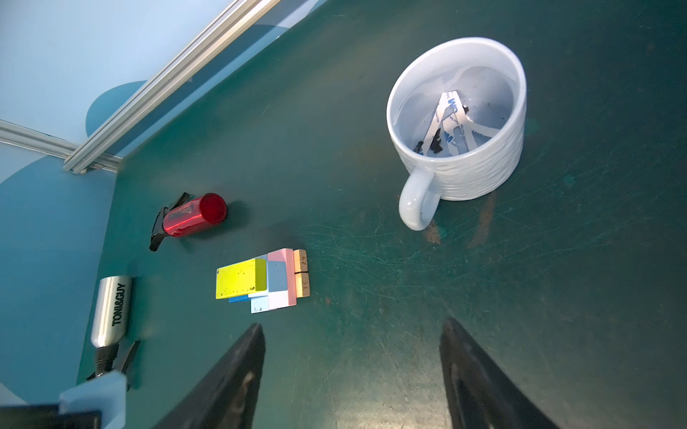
Would the mug at (464, 171) need a longer hook than the red bottle at (193, 215) to pull it in to the camera?
A: yes B: no

B

Scanning the photo from its right edge to its left, does the centre come before or after the mug at (464, 171)?
A: before B: after

B

Consider two claims. First: the red bottle at (193, 215) is farther from the lens than the mug at (464, 171). Second: the mug at (464, 171) is farther from the lens than the red bottle at (193, 215). Which one is wrong, the first claim or the second claim?
A: the second claim B: the first claim

A

